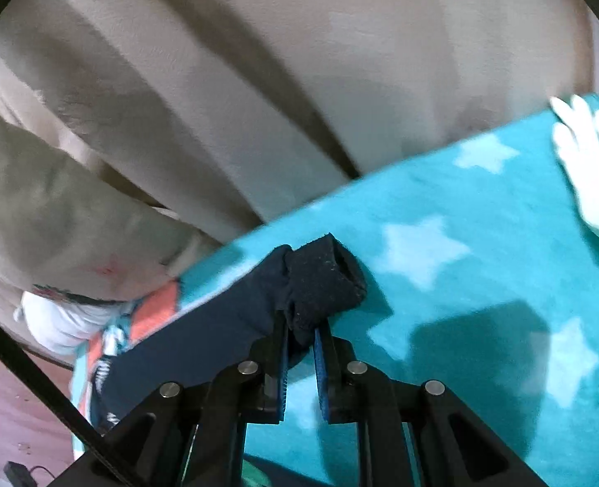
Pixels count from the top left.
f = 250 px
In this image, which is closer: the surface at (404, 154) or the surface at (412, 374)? The surface at (412, 374)
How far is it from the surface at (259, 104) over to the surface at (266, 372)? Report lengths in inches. 5.8 in
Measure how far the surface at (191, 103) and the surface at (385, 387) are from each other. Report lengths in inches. 6.8 in
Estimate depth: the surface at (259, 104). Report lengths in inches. 5.6 in
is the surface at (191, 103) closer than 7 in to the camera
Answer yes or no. Yes
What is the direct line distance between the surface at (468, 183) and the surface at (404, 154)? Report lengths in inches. 2.4 in
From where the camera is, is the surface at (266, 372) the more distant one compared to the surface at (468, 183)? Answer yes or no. No
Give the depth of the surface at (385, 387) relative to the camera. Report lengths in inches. 2.6 in
